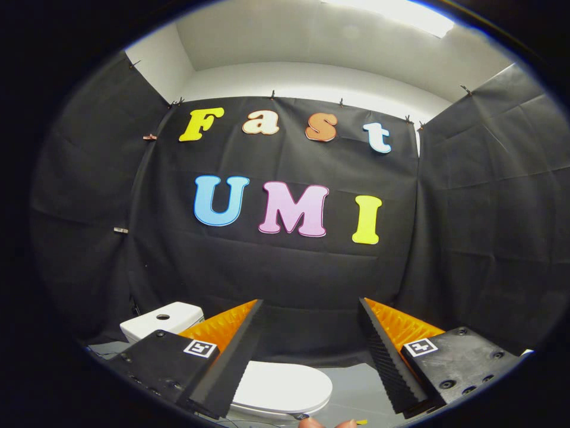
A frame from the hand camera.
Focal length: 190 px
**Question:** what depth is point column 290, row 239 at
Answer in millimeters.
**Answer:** 990 millimeters

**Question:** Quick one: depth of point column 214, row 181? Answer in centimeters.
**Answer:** 106.5 centimeters

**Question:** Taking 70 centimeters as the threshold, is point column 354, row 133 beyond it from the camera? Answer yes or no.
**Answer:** yes

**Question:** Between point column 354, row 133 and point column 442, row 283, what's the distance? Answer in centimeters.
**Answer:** 113.7 centimeters

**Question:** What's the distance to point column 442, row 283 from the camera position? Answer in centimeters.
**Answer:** 65.6 centimeters

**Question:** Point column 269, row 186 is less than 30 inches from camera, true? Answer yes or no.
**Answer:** no

